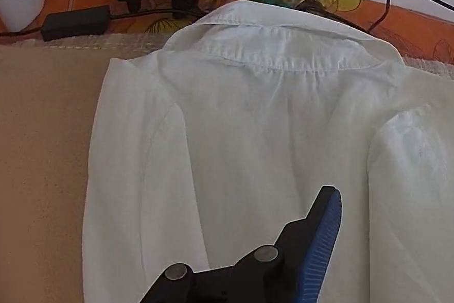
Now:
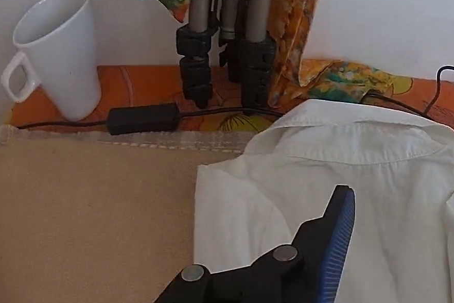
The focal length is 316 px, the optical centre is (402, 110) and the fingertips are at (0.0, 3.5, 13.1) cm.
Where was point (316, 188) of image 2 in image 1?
[228, 90]
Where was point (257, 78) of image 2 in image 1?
out of view
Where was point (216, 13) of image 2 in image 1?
out of view
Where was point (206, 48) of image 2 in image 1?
out of view
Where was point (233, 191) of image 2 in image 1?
[135, 83]
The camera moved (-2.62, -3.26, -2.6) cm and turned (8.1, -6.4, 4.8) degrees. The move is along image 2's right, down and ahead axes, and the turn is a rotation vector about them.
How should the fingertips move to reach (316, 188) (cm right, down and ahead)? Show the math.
Match in image 1: (228, 90)
Lens distortion: too large to triangulate
Depth by eye ~ 20.5 cm
Right of the camera ~ -5.8 cm
Down from the camera ~ 5.3 cm
From the fingertips = (right, down, depth) - fingertips = (-5.8, 5.3, 20.5) - (0.0, 3.5, 13.1) = (-5.8, 1.8, 7.4) cm
Would the fingertips close on that exact spot? no
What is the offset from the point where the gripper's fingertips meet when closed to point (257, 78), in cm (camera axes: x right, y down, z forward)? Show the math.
Match in image 1: out of view, so can't triangulate
Depth by eye ~ 22.3 cm
Right of the camera ~ -11.1 cm
Down from the camera ~ -2.5 cm
From the fingertips = (right, down, depth) - fingertips = (-11.1, -2.5, 22.3) - (0.0, 3.5, 13.1) = (-11.1, -6.0, 9.2) cm
Would the fingertips close on that exact spot? no
